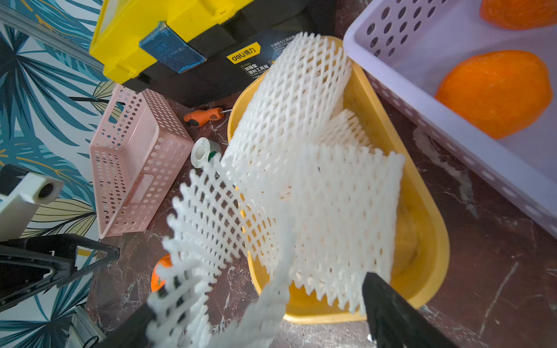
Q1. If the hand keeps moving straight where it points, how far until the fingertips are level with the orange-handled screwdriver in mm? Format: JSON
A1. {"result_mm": 322}

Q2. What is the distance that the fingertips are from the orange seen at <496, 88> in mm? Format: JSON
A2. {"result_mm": 191}

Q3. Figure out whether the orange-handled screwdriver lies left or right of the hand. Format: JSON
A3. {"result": "left"}

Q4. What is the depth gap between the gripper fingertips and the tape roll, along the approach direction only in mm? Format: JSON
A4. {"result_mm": 261}

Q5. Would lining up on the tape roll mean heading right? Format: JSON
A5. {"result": false}

